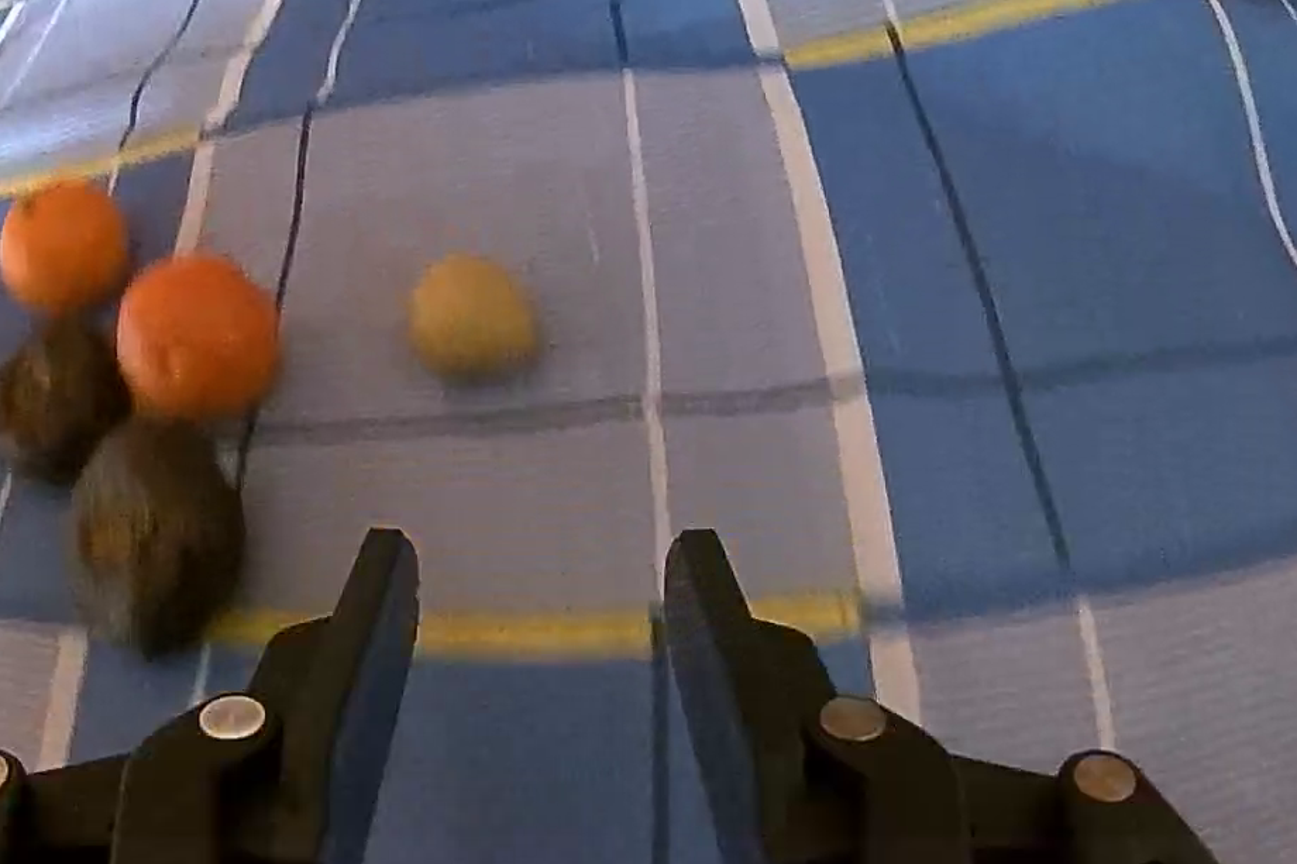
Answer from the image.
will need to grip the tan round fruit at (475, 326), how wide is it Roughly 2.6 centimeters
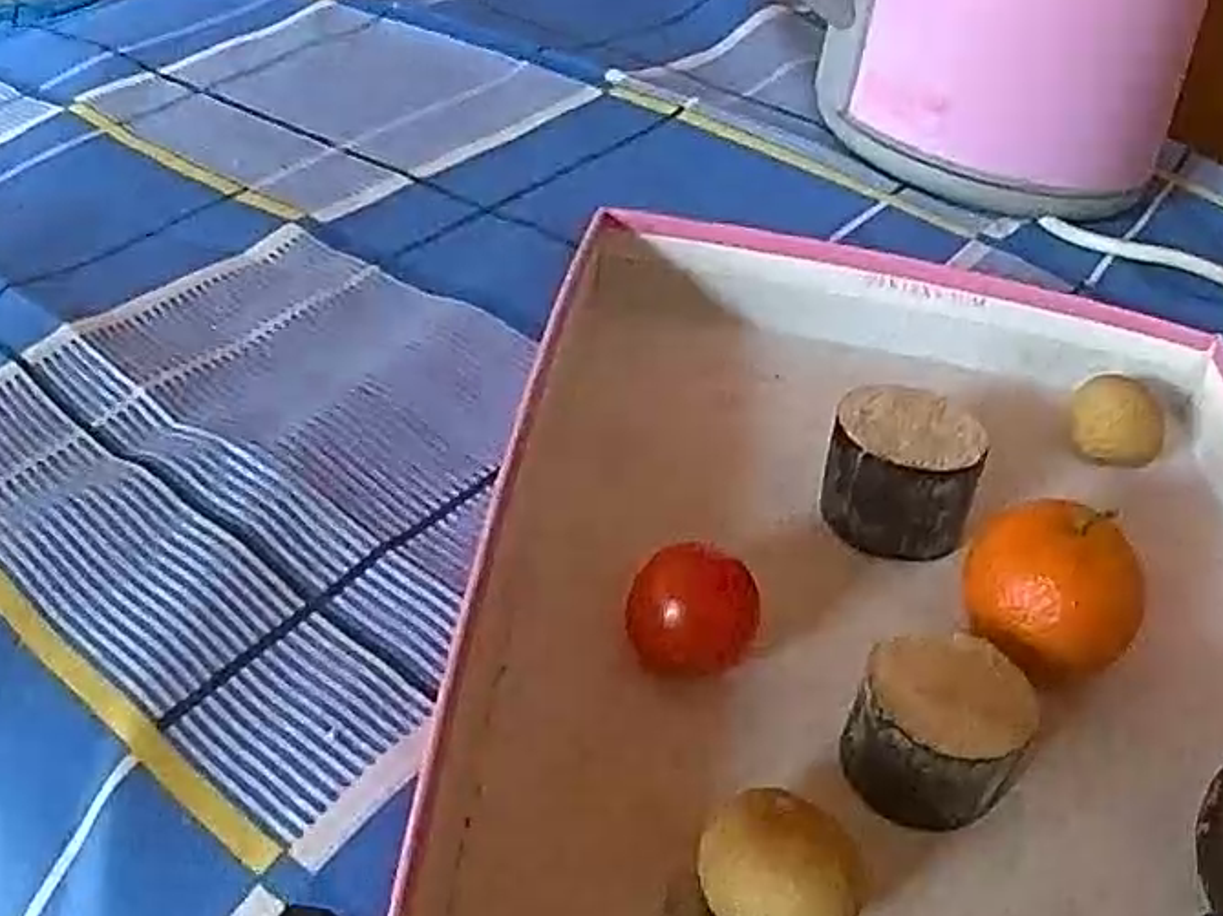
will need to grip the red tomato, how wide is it Roughly 2.5 centimeters
